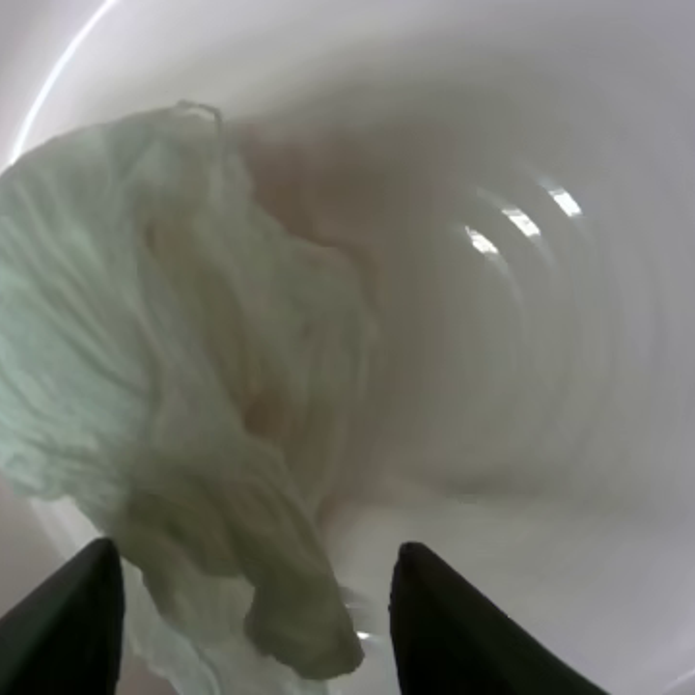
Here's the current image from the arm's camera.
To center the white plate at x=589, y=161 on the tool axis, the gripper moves 0.054 m right and 0.056 m up.
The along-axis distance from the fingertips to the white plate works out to 0.032 m.
